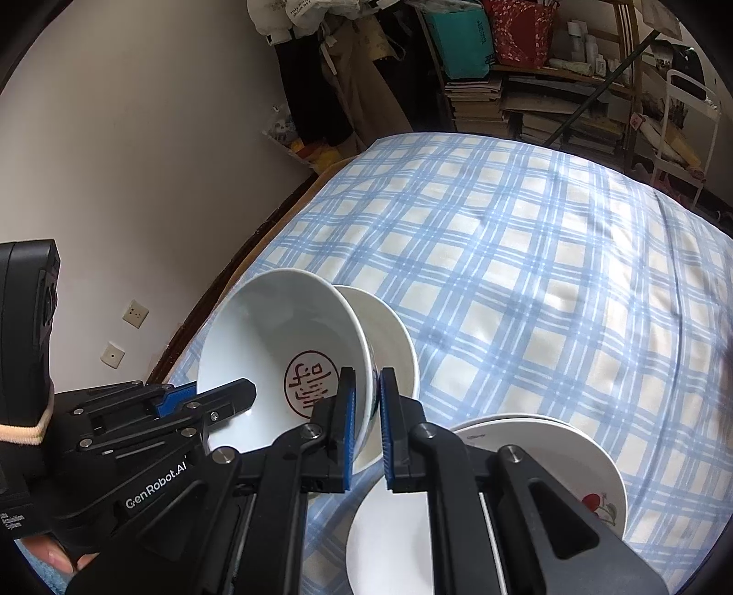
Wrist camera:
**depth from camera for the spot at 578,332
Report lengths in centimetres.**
17.8

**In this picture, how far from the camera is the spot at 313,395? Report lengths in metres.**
0.160

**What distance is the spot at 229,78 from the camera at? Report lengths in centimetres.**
71.0

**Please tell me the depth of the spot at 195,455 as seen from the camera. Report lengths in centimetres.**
8.2

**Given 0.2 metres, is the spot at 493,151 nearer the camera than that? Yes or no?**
No.

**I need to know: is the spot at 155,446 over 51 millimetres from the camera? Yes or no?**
Yes.

